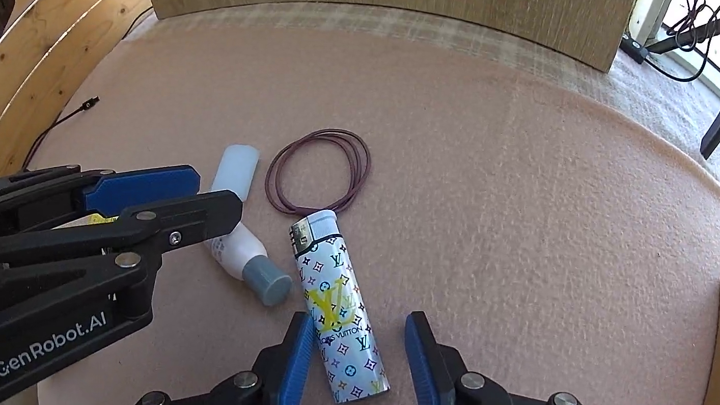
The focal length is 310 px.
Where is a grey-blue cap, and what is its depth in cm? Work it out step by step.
Location: (264, 278)
Edge pixels: (250, 259), (284, 299)
Apparent size = sqrt((284 - 250)^2 + (299 - 259)^2) = 52 px
Physical size ≈ 2.3 cm
Distance = focal length * physical size / apparent size = 310 * 2.3 / 52 = 13.7 cm
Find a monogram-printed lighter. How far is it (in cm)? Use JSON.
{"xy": [346, 340], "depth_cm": 11.8}
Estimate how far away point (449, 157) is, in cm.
15.2
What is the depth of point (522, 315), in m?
0.12
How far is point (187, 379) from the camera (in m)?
0.13
